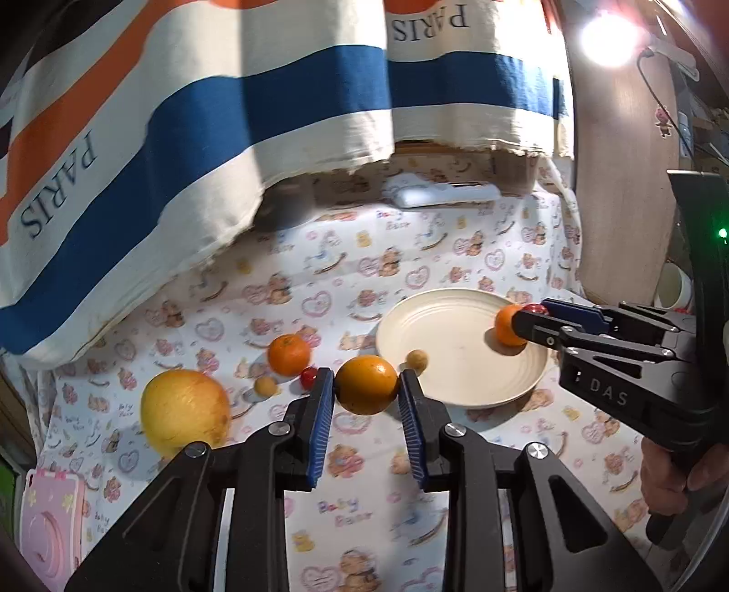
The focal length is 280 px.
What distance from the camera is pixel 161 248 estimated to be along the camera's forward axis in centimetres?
17.6

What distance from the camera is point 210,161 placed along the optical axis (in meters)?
0.14

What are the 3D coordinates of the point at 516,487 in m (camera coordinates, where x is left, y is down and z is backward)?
(-0.046, 0.055, -0.061)

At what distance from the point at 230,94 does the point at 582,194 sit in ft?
1.72

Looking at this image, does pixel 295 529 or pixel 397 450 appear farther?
pixel 397 450

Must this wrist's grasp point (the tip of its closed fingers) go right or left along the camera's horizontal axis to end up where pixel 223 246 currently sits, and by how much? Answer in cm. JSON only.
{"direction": "left", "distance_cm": 9.2}

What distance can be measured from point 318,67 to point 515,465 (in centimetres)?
27.4

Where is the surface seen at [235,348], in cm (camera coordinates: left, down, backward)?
(15.5, 5.4, -31.3)

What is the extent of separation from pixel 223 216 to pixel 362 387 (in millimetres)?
136

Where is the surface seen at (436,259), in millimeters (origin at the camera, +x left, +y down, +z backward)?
(-96, -58, -354)

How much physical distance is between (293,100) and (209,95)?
0.276 ft

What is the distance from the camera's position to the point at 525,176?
35.0 centimetres

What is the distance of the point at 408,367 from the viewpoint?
0.920 ft

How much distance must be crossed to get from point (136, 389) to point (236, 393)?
0.16 m

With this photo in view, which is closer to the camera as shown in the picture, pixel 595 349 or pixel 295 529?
pixel 595 349

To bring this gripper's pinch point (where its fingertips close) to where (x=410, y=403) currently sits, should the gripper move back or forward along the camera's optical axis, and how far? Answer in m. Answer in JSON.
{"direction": "back", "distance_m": 0.033}

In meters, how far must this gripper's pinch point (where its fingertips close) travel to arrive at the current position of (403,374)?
0.02

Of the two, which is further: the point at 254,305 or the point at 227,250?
the point at 254,305

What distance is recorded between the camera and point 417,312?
35.7cm

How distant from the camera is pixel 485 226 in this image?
352 millimetres

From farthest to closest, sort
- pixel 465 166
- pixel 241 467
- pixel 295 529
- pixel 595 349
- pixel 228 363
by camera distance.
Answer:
pixel 465 166
pixel 228 363
pixel 295 529
pixel 595 349
pixel 241 467

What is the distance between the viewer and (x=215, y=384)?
8.65 inches

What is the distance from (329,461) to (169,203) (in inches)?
9.20

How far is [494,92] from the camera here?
0.684 feet

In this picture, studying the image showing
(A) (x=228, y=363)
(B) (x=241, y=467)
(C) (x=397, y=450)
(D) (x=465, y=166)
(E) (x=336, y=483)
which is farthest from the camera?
(D) (x=465, y=166)

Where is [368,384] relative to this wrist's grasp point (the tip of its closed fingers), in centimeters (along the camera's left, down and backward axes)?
(-0.2, -0.1, 1.8)

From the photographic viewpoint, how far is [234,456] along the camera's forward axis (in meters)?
0.07
